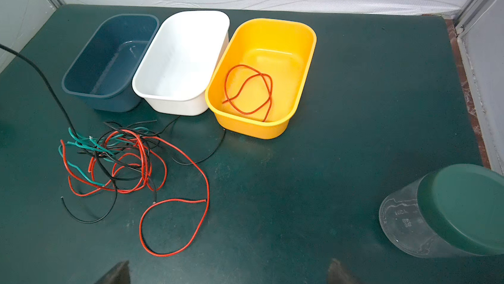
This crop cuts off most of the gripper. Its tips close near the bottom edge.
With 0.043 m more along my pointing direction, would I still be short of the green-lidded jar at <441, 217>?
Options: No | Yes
Yes
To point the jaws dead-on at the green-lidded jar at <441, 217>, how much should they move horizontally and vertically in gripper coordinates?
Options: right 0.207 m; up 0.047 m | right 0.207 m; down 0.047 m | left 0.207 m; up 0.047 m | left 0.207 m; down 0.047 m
right 0.207 m; down 0.047 m
